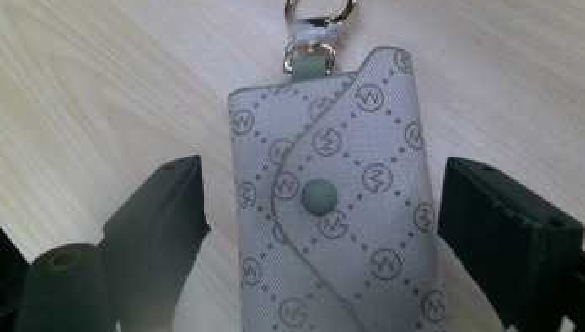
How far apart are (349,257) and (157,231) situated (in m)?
0.06

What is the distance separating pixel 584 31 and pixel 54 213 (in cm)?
21.7

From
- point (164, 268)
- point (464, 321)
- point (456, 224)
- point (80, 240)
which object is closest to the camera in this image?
point (164, 268)

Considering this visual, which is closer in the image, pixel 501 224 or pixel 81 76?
pixel 501 224

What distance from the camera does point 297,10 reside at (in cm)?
14.4

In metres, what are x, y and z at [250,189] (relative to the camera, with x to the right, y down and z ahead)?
(-0.014, 0.008, 0.121)

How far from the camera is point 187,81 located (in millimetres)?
152

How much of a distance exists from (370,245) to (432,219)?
0.02 meters

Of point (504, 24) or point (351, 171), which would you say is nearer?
point (351, 171)

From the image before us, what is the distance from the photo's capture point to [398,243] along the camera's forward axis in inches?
4.14

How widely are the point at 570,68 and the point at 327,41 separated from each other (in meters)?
0.08

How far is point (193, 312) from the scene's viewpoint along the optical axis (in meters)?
0.14

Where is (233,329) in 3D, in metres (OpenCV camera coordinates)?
(-0.022, 0.061, 0.137)

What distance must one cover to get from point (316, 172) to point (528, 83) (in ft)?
0.27

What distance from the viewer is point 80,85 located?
6.40 inches

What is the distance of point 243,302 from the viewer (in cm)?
12.1

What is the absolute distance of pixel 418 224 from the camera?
10.7 centimetres

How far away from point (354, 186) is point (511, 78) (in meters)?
0.07

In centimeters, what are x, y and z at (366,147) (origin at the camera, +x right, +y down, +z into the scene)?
(2.2, -0.6, 11.0)

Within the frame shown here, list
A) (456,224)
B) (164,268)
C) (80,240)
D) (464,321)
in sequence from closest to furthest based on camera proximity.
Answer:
(164,268) < (456,224) < (464,321) < (80,240)

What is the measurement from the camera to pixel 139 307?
0.07 meters

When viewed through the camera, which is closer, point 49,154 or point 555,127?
point 555,127

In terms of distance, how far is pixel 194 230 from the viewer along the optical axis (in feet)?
0.30
